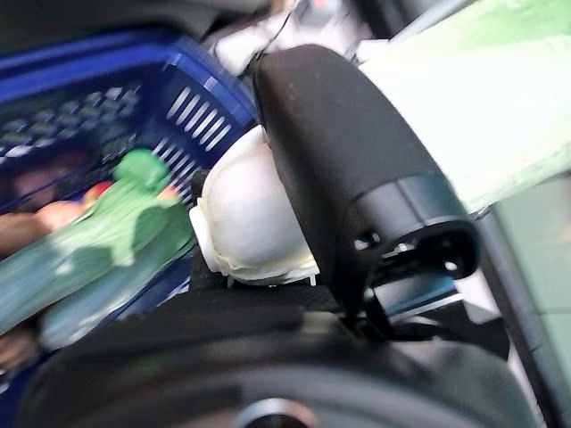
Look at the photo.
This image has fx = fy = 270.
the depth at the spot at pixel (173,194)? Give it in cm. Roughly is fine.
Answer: I'd say 51 centimetres.
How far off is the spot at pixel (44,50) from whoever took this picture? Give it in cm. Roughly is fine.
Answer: It's roughly 27 centimetres from the lens.
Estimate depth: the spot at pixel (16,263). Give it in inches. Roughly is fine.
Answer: That's 13 inches.
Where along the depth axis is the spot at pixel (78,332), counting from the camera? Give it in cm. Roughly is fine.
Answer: Close to 39 centimetres.
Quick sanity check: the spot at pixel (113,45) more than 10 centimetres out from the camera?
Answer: yes
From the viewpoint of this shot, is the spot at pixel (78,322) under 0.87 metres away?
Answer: yes
